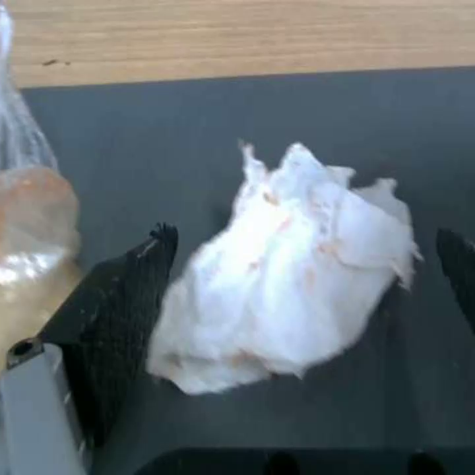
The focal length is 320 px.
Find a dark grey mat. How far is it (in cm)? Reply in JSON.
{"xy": [166, 132], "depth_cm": 17.5}
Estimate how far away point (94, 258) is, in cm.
13.7
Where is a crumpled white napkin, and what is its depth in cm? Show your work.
Location: (285, 270)
Endpoints: (204, 242), (366, 325)
Span in pixels = √((366 − 204)² + (325 − 242)²) = 182 px
Real span ≈ 6.7 cm
Distance = focal length × real span ÷ span in pixels = 320 × 6.7 ÷ 182 = 11.8 cm
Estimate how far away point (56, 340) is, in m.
0.069
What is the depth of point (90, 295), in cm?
8.1
